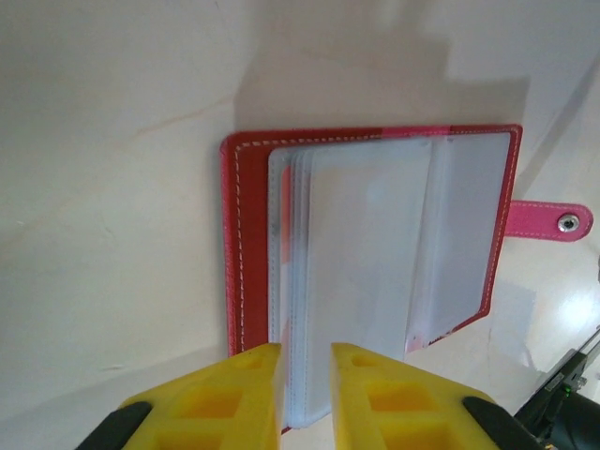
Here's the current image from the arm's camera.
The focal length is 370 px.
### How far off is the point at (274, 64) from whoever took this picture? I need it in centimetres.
~9.5 centimetres

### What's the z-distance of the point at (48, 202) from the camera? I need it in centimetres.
~7.2 centimetres

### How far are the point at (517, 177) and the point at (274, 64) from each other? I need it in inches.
~6.6 inches

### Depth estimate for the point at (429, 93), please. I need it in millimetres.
~137 millimetres

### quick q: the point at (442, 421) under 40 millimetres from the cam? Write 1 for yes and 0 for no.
0

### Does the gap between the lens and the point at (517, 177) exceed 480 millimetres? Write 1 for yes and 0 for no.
0

